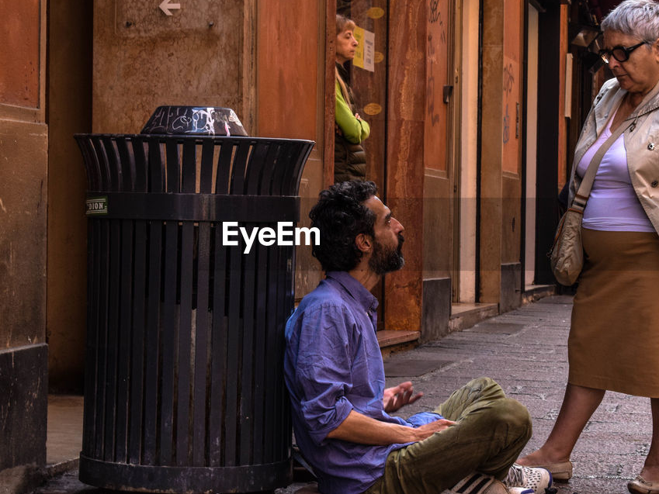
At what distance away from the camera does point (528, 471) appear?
413 centimetres

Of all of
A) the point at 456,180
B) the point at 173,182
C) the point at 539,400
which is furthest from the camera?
the point at 456,180

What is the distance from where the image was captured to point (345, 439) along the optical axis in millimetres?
3805

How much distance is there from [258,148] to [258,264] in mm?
366

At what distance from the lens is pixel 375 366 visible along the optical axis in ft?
13.0

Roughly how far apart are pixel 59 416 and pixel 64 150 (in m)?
1.33

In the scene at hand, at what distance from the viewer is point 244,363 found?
12.7ft

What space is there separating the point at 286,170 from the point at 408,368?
3809 millimetres

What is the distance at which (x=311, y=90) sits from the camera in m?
6.72

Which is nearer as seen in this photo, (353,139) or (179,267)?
(179,267)

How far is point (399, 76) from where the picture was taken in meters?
8.75

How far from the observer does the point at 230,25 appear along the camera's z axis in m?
5.68

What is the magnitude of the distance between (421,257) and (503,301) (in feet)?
11.4

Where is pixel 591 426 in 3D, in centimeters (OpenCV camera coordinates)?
(124, 85, 578)

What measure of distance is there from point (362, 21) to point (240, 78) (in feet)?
10.5

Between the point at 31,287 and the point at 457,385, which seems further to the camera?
the point at 457,385

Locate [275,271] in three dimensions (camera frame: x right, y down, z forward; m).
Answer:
(-0.17, 0.08, 3.94)

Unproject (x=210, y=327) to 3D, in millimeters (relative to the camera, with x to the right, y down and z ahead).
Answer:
(-367, 250, 3808)

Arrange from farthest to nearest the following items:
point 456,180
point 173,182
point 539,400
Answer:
point 456,180
point 539,400
point 173,182

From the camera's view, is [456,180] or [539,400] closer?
[539,400]

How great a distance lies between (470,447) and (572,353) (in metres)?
0.92

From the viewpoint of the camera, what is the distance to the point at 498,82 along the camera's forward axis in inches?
465

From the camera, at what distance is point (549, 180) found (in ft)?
47.6
